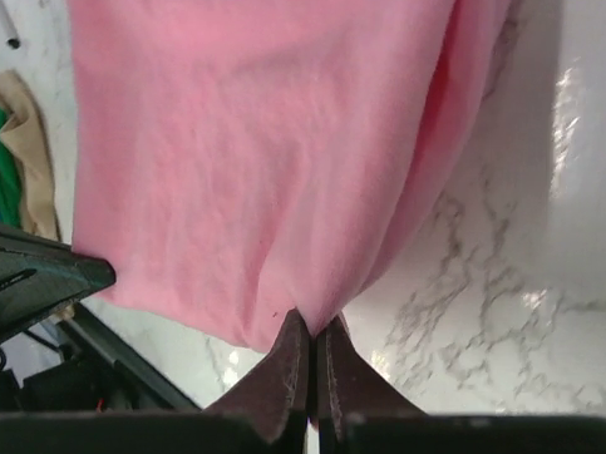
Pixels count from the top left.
Can you estimate how far the surface at (40, 405) is from the surface at (60, 127)? Answer in inches. Answer: 10.4 inches
Does the surface at (14, 48) sit beyond the 30 inches mark from the camera? Write 1 for yes and 0 for no. Answer: 0
Give me the depth of the pink cloth seen at (262, 139). Answer in inches. It may not be in the frame, in which case answer "skip". Answer: 7.6 inches
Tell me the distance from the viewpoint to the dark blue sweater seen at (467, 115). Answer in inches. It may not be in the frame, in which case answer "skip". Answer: skip
